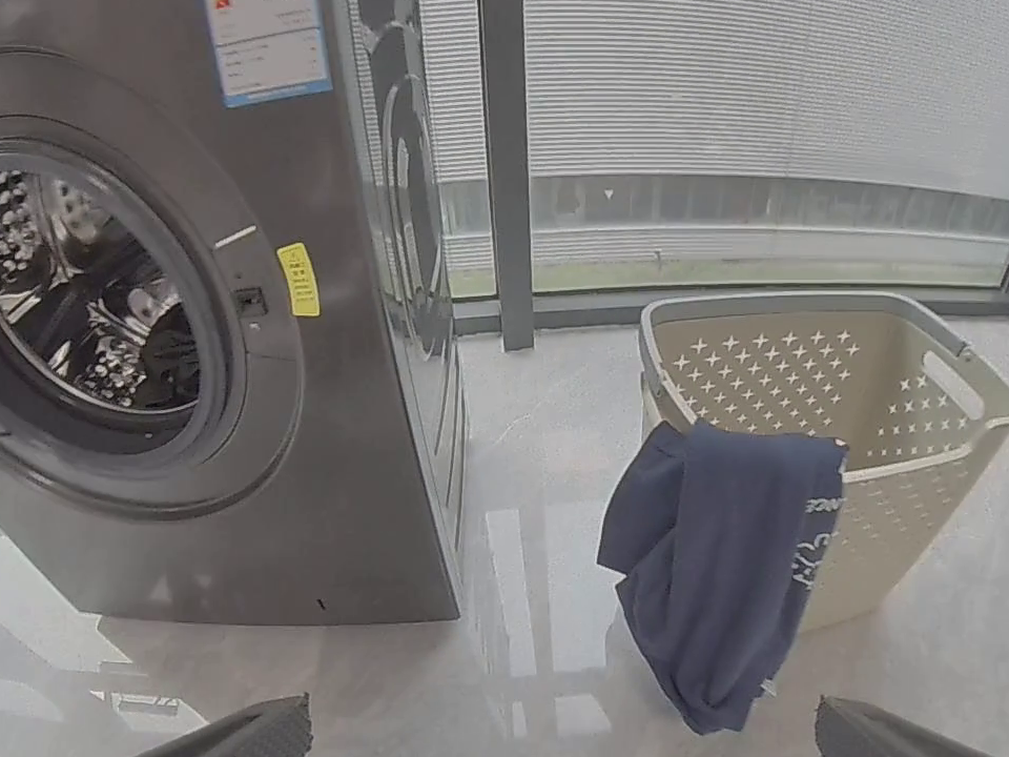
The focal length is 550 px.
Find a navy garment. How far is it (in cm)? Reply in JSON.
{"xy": [719, 523], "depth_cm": 40.9}
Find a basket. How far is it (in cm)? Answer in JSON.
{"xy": [866, 371], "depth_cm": 66.0}
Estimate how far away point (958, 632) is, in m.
0.621
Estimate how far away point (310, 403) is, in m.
0.416
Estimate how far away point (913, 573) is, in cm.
69.9
